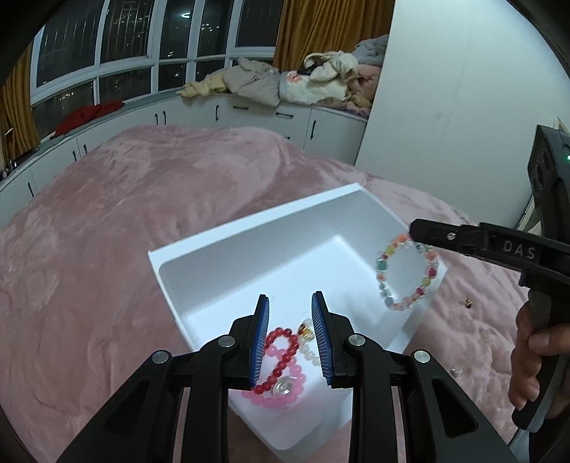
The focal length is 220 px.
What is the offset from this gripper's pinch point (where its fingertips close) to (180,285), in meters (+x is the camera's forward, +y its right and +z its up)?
(0.049, -0.097, -0.003)

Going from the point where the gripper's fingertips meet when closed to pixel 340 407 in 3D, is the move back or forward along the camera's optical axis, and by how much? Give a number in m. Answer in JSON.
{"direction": "back", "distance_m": 0.020}

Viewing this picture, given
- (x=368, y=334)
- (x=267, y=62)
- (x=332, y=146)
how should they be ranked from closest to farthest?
(x=368, y=334) < (x=332, y=146) < (x=267, y=62)

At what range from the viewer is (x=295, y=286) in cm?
28.2

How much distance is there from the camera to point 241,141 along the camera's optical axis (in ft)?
1.595

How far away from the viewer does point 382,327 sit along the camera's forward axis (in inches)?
10.36

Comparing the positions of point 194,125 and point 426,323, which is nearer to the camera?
point 426,323

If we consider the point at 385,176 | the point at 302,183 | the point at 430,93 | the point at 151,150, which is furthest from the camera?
the point at 385,176

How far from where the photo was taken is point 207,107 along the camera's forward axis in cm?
142.8

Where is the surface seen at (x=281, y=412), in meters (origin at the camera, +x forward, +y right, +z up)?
(0.172, -0.005, -0.168)

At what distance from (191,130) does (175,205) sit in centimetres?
47.9

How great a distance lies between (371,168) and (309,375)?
1.078 meters

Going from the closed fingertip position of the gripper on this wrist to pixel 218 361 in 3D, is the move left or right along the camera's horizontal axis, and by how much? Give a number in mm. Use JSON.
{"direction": "left", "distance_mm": 23}

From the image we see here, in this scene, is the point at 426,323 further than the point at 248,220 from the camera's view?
Yes

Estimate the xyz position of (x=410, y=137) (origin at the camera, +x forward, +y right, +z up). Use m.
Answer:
(0.851, 0.607, 0.524)

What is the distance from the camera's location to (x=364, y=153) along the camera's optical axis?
1.000 metres

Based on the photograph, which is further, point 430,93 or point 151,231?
point 430,93

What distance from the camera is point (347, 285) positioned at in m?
0.304

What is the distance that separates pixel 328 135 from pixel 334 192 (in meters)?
1.245

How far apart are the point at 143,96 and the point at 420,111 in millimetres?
2308

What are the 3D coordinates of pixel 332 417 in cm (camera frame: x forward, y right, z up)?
(10.5, 2.9, -11.0)

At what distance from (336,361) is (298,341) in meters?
0.175

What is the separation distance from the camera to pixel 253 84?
118.5cm

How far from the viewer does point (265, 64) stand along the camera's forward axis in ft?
4.673

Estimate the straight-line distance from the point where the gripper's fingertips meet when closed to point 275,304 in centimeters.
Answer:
13.3

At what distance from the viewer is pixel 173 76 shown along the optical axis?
1.620 m

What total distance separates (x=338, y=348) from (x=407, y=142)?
1.123 m
